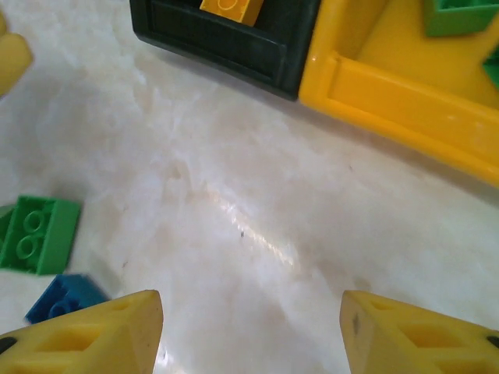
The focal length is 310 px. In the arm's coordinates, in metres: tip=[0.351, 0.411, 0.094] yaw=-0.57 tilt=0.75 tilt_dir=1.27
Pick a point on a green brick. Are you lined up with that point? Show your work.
Green brick: pixel (460, 15)
Where the gripper would land if lowered vertically: (285, 292)
Offset right in the picture ≈ 0.102 m
Offset up in the picture ≈ 0.141 m
Picture right, in the arm's axes = (cos(yaw), sin(yaw)) = (cos(-0.57), sin(-0.57)) = (0.842, -0.540)
Picture up, in the arm's axes = (-sin(yaw), cos(yaw)) = (0.540, 0.842)
Move = offset right × picture right + offset up × picture up = 0.102 × (0.842, -0.540) + 0.141 × (0.540, 0.842) = (0.162, 0.064) m
New position = tip + move = (0.351, 0.411) + (0.162, 0.064) = (0.513, 0.475) m
Distance to move = √(0.162² + 0.064²) = 0.174 m
Lined up (within 0.02 m)? 0.174 ≥ 0.02, so no
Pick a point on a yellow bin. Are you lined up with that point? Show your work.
Yellow bin: pixel (405, 101)
Where the gripper would land if lowered vertically: (285, 292)
Offset right in the picture ≈ 0.063 m
Offset up in the picture ≈ 0.083 m
Picture right, in the arm's axes = (cos(yaw), sin(yaw)) = (cos(-0.57), sin(-0.57)) = (0.842, -0.540)
Picture up, in the arm's axes = (-sin(yaw), cos(yaw)) = (0.540, 0.842)
Move = offset right × picture right + offset up × picture up = 0.063 × (0.842, -0.540) + 0.083 × (0.540, 0.842) = (0.098, 0.036) m
New position = tip + move = (0.351, 0.411) + (0.098, 0.036) = (0.449, 0.447) m
Distance to move = √(0.098² + 0.036²) = 0.104 m
Lined up (within 0.02 m)? 0.104 ≥ 0.02, so no
